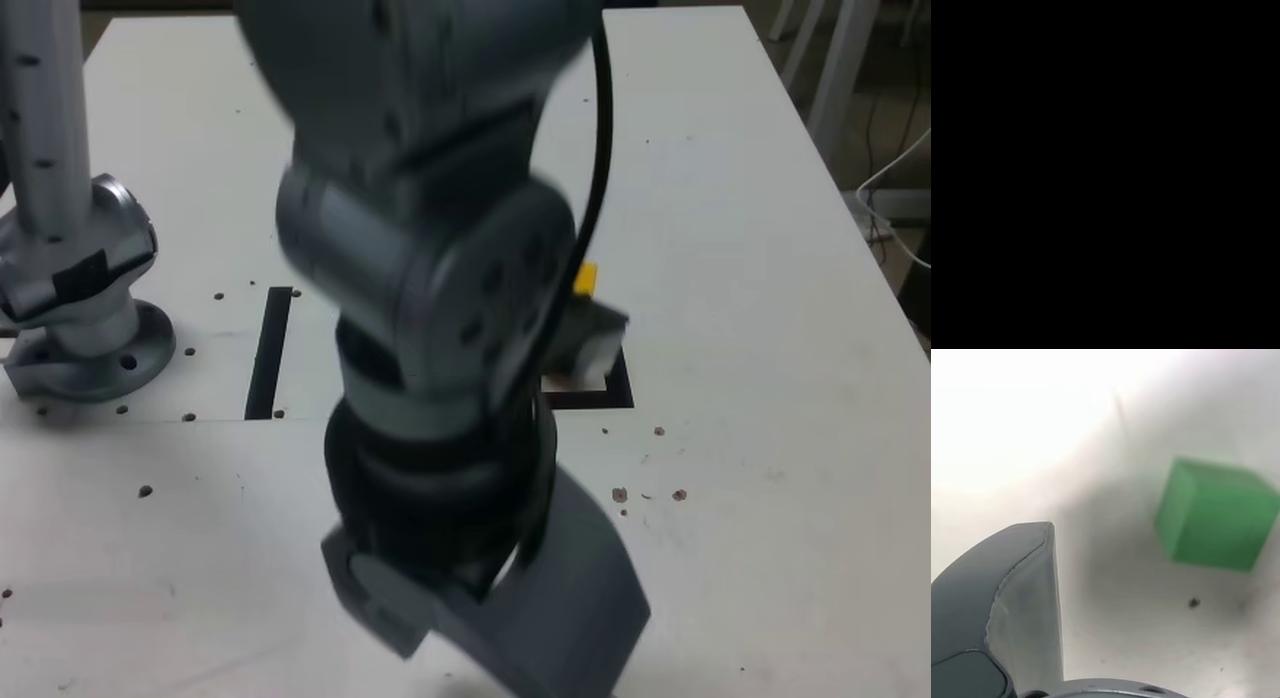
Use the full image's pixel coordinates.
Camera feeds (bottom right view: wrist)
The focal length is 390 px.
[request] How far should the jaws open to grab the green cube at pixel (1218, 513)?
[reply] It's about 2.1 inches across.
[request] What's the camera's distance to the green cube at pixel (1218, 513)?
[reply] 6.8 inches.
